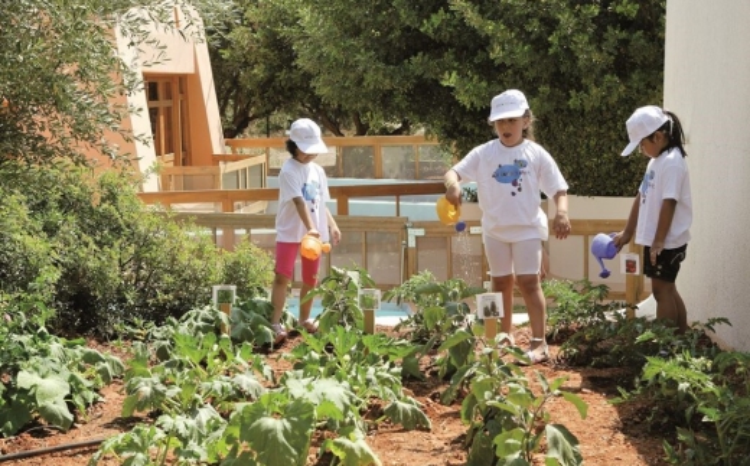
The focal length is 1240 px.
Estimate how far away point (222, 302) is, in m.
6.973
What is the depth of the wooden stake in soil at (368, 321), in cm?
662.9
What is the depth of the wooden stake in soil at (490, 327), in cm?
584.2
